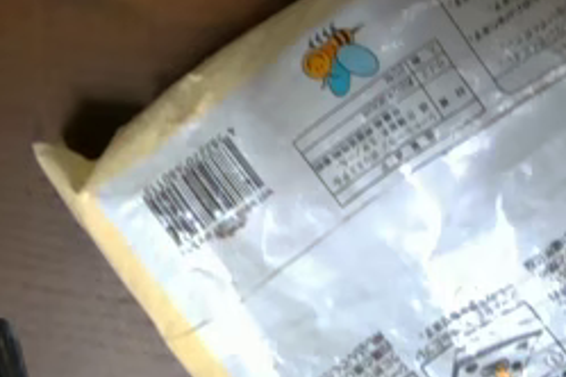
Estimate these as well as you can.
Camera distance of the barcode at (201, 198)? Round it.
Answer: 17 centimeters from the camera.
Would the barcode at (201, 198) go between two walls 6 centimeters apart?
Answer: yes
